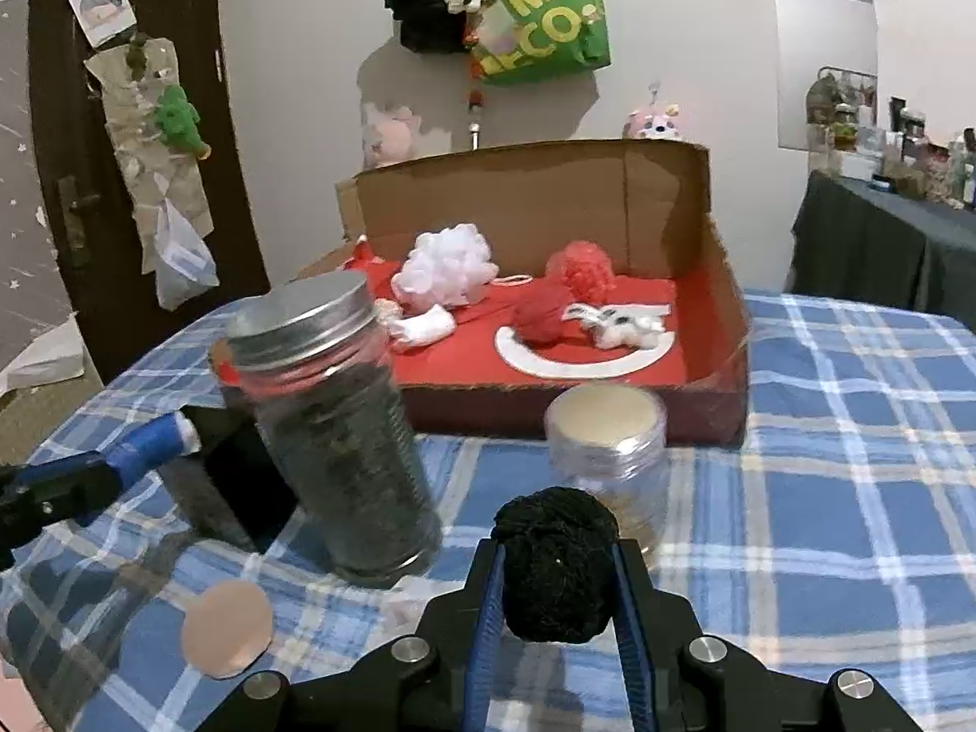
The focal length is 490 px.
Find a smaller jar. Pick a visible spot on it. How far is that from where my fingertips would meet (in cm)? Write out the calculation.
Where the fingertips would meet: pixel (558, 565), depth: about 12.9 cm
Smaller jar: pixel (605, 429), depth: about 15.8 cm
Forward = object depth - fingertip depth = 15.8 - 12.9 = 2.9 cm
Right of the fingertips: about 1.5 cm
Down from the fingertips: about -3.6 cm
Total distance = sqrt(forward^2 + right^2 + down^2) = sqrt(2.9^2 + 1.5^2 + (-3.6)^2) = 4.9 cm
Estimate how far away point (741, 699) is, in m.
0.06
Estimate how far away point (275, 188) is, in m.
1.39
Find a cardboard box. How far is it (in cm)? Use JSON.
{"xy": [636, 198], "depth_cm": 41.8}
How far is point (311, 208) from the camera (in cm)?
141.8
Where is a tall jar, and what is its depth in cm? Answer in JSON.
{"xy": [307, 346], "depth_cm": 13.7}
